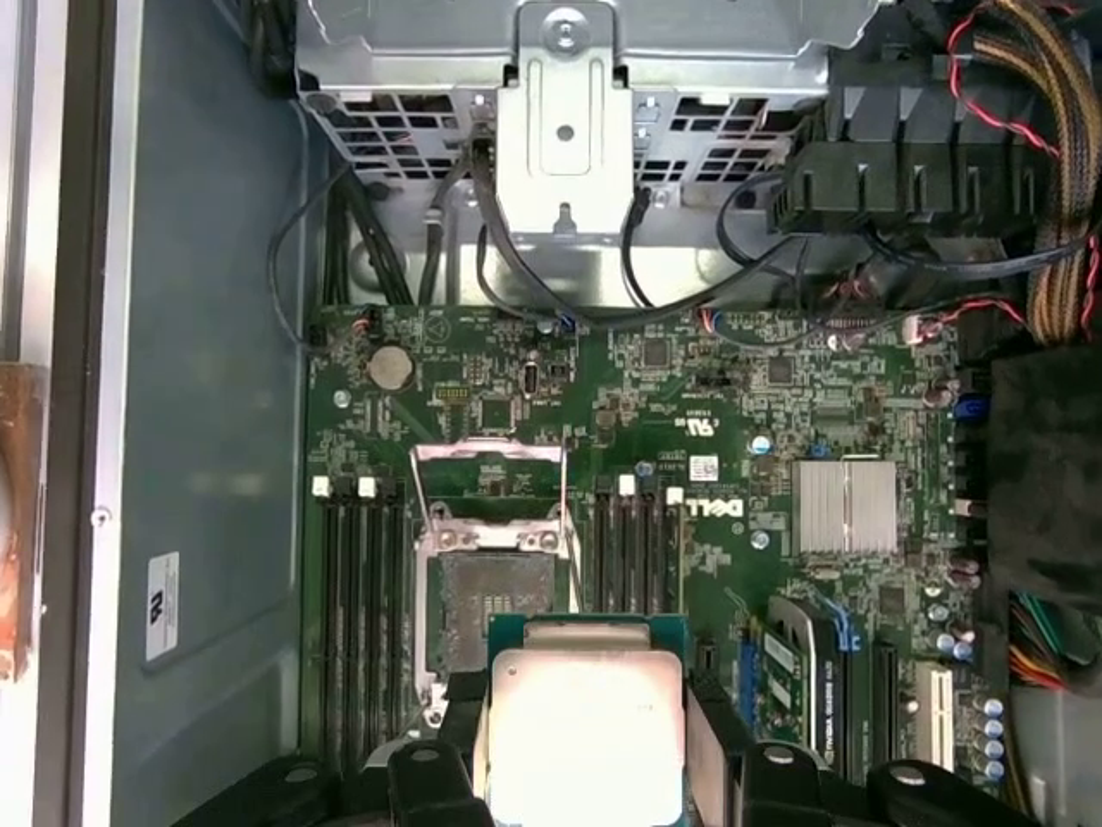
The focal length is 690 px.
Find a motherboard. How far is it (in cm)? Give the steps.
Pixel: (755, 491)
Edge pixels: (305, 531), (953, 551)
Size in the image = sqrt((953 - 305)^2 + (551 - 531)^2) = 648 px
Physical size: about 30.0 cm
Distance = focal length * physical size / size in the image = 690 * 30.0 / 648 = 31.9 cm
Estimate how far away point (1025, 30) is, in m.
0.222
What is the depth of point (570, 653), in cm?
14.9
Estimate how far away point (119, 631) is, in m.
0.173
